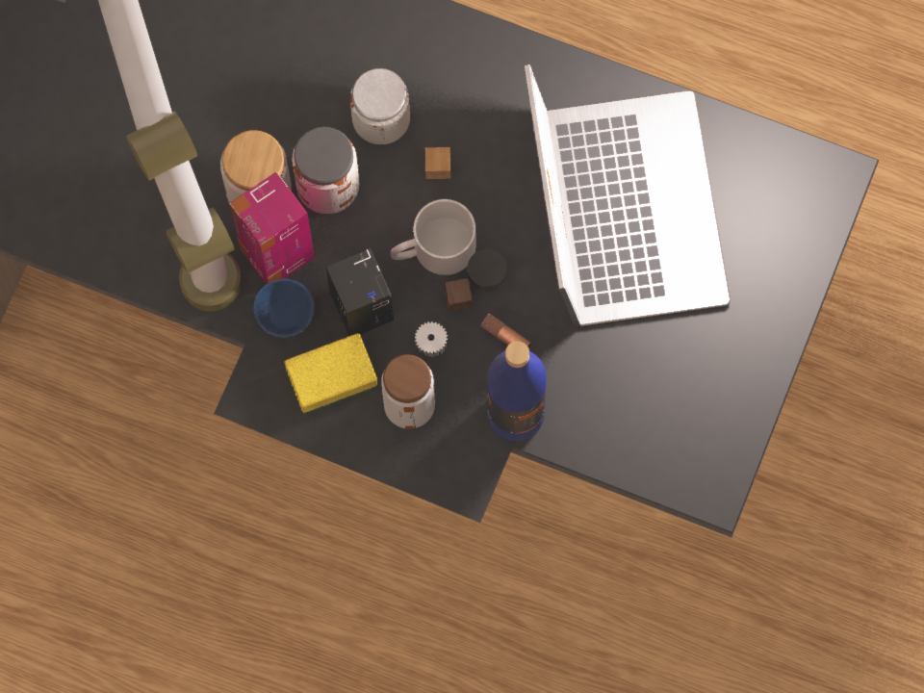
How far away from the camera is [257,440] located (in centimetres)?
567.3

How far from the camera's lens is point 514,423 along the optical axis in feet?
15.44

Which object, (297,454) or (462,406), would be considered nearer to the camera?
(462,406)

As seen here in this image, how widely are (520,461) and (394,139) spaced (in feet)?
3.00

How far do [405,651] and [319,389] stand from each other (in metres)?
0.91

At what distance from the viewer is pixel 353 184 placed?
4.83 metres

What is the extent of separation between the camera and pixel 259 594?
5.60 m

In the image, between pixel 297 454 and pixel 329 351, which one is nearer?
pixel 329 351

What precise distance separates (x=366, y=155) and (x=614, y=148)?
0.34 metres

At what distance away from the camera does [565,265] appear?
15.502 feet

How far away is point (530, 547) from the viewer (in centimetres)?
562.1

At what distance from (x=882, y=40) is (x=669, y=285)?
116.4 cm

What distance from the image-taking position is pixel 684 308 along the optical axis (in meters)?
4.83

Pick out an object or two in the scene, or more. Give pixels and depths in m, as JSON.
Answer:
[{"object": "block", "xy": [458, 295], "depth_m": 4.814}, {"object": "bottle", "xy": [516, 393], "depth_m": 4.593}]

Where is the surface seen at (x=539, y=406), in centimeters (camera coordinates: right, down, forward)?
(10.1, 7.9, 467.5)

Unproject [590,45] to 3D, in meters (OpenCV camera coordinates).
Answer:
(0.210, -0.492, 5.850)

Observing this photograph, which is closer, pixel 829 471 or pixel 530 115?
pixel 530 115

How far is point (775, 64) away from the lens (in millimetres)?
5837
